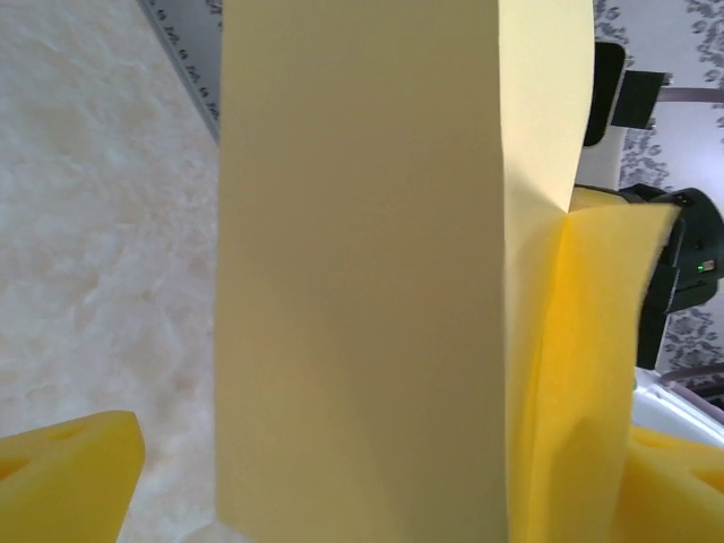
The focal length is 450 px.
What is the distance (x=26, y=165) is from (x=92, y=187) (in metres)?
0.053

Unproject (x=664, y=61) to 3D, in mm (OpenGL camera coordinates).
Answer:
(377, 260, -535)

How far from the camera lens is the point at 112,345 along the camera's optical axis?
33.9 cm

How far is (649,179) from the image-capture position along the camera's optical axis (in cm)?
58.9

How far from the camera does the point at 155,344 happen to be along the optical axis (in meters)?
0.375

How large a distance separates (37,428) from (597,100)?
0.348m

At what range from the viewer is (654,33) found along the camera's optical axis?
52.6 cm

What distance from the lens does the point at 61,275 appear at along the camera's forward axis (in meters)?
0.321

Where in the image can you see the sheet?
(362, 284)

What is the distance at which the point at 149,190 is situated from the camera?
438 millimetres

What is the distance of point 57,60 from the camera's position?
392 millimetres

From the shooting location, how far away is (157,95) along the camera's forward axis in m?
0.507

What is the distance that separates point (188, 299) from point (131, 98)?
0.224 m

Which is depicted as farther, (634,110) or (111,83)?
(111,83)

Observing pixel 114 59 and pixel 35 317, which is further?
pixel 114 59

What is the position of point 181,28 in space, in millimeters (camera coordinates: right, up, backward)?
(-241, 343, -613)

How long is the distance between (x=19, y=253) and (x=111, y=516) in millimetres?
289

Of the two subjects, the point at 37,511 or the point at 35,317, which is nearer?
the point at 37,511
